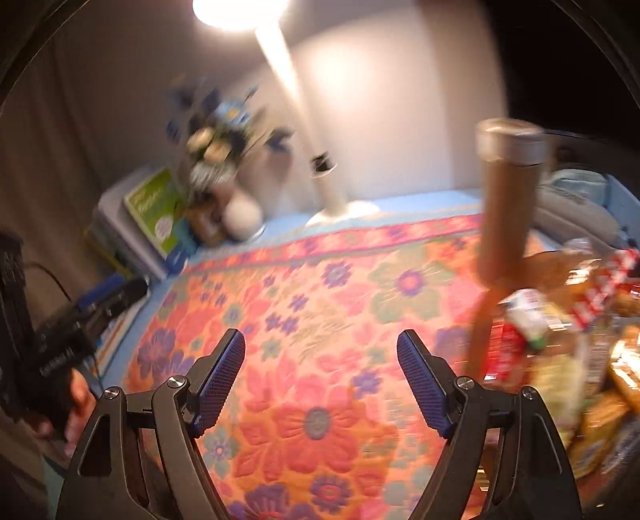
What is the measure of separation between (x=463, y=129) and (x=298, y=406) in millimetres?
536

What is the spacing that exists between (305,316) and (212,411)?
260mm

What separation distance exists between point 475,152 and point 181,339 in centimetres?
67.0

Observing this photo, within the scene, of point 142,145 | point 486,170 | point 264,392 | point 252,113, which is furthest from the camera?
point 142,145

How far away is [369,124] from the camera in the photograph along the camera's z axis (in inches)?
16.27

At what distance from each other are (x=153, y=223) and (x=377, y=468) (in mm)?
659

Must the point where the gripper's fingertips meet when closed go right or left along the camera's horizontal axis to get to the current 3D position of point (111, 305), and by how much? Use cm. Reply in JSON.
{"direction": "left", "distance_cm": 13.8}

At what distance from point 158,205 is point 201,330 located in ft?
1.245

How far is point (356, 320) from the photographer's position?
0.986ft

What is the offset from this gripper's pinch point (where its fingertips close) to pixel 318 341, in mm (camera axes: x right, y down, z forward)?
(-1, 56, 166)

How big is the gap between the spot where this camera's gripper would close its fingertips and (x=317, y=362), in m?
0.163

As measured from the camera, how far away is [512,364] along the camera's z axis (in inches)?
5.59

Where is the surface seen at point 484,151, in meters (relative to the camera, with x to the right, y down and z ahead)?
(0.162, -0.112, 0.178)

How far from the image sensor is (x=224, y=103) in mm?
354

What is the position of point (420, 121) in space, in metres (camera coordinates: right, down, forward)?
(0.197, -0.279, 0.381)

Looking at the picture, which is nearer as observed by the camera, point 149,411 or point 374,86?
point 149,411

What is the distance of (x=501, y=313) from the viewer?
6.84 inches

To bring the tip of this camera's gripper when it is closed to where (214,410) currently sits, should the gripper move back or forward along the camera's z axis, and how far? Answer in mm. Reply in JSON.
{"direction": "back", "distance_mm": 53}

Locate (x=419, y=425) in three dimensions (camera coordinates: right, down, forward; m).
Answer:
(0.094, 0.148, 0.178)

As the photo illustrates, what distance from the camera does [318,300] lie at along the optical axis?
348 mm

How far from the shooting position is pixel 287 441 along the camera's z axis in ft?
0.678

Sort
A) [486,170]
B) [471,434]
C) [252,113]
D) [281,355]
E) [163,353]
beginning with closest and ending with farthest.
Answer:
[471,434]
[486,170]
[281,355]
[163,353]
[252,113]

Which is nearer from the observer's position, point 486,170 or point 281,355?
point 486,170

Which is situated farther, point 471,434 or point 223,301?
point 223,301

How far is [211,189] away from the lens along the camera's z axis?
18.96 inches

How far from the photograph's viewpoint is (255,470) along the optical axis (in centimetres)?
18.4

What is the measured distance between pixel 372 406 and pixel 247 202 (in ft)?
1.580
